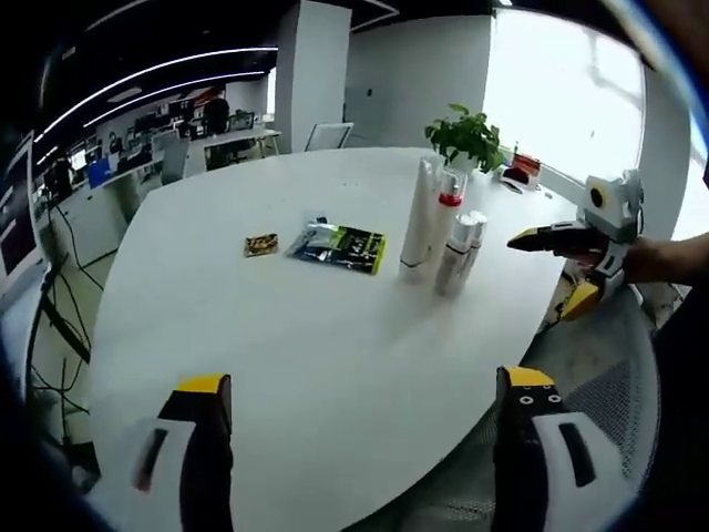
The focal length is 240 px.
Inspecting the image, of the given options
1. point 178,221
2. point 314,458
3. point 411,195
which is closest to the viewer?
point 314,458

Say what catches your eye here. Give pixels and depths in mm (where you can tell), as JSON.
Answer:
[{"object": "mesh chair", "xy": [620, 376]}, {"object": "white table", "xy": [289, 354], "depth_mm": 245}]

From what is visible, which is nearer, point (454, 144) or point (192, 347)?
point (192, 347)

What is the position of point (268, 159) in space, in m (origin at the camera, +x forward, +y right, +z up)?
(0.979, -0.436, 0.508)

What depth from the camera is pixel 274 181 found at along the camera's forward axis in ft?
2.292

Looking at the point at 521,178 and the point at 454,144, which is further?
the point at 521,178

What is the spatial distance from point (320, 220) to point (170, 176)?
181.8 cm

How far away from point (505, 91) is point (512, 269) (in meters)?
2.449

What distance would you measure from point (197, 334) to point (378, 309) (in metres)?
0.247

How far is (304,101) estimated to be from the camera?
7.495ft

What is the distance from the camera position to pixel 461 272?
315 millimetres

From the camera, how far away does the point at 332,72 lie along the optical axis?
2.220 meters

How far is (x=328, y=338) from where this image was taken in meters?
0.268

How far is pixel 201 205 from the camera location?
549 millimetres

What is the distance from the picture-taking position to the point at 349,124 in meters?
1.335

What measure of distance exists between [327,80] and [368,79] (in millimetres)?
839

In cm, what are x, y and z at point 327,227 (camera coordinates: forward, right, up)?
(46.6, -6.6, 7.6)

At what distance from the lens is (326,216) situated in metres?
0.510
